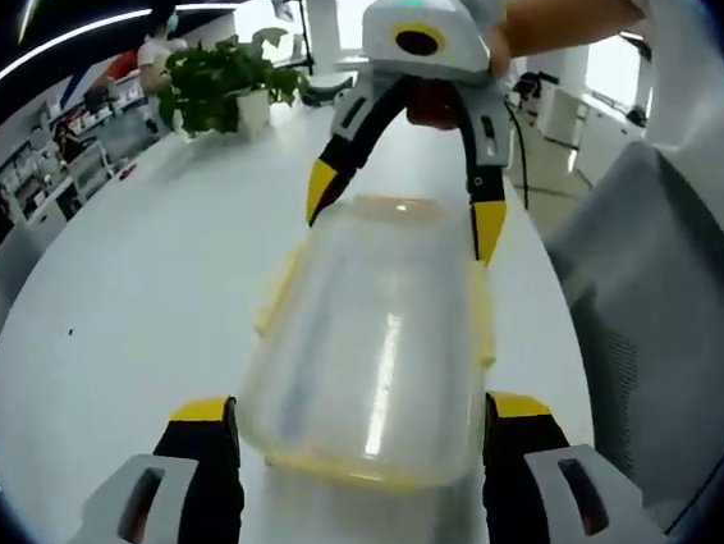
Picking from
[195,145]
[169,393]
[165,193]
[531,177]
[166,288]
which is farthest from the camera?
[531,177]

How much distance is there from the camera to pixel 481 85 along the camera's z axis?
130mm

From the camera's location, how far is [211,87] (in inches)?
15.92

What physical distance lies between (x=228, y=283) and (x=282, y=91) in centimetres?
52.0

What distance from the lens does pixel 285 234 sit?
0.293m

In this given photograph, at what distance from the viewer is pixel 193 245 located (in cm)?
29.7

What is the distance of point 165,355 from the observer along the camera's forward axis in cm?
19.5

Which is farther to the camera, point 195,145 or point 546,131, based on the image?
point 546,131

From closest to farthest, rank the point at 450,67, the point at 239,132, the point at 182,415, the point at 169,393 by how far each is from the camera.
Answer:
the point at 182,415, the point at 450,67, the point at 169,393, the point at 239,132

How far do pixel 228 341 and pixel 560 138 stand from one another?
12.776 ft

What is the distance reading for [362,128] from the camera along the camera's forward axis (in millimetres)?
170

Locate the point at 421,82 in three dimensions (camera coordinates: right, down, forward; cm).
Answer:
(4.3, -13.5, 15.7)

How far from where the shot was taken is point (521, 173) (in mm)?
1869

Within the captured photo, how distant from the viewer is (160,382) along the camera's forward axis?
176 millimetres

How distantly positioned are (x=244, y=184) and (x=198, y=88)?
292mm

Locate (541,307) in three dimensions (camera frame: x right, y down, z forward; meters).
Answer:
(0.164, 0.032, 0.207)

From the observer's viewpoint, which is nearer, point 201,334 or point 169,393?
point 169,393

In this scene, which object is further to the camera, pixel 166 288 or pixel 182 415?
pixel 166 288

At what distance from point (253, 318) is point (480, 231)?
19.1cm

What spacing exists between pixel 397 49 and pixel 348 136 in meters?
0.071

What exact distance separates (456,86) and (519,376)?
0.687 feet

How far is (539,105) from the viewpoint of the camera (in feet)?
8.363

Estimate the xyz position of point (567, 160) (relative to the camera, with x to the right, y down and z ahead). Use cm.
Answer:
(230.1, -124.6, 220.2)
